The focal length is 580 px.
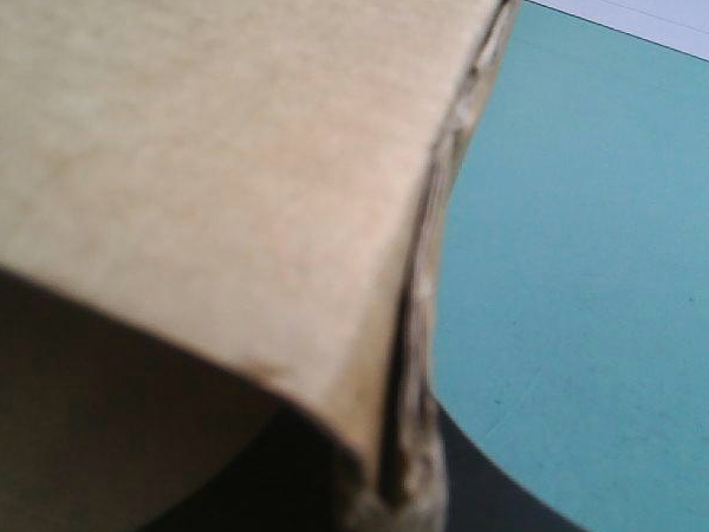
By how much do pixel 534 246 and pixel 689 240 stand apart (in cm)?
8.4

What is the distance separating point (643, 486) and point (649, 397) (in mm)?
38

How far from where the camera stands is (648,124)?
352 millimetres

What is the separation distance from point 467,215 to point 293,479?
236 millimetres

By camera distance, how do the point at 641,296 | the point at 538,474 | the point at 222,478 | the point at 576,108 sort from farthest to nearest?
the point at 576,108, the point at 641,296, the point at 538,474, the point at 222,478

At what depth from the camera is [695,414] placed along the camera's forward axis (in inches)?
9.83

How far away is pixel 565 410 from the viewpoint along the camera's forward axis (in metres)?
0.243

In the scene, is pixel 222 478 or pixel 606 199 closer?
pixel 222 478

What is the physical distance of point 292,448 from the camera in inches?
3.23

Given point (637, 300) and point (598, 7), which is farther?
point (598, 7)

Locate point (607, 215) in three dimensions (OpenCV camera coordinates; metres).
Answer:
(0.132, -0.026, 0.306)

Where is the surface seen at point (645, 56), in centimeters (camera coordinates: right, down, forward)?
(19.7, -14.2, 39.3)

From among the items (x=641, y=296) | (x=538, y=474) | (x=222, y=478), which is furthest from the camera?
(x=641, y=296)

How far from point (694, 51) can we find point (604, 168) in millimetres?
155

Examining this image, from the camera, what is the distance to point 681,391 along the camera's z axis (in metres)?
0.254

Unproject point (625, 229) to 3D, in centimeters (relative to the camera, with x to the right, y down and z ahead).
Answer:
(13.9, -1.9, 30.2)

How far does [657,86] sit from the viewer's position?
1.228 feet

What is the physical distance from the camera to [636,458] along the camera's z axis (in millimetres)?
236

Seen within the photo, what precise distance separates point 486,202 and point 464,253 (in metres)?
0.036

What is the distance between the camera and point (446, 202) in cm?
29.8

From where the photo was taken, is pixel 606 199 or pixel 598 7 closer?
pixel 606 199

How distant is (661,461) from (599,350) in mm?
48

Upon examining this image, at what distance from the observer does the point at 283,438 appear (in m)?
0.084
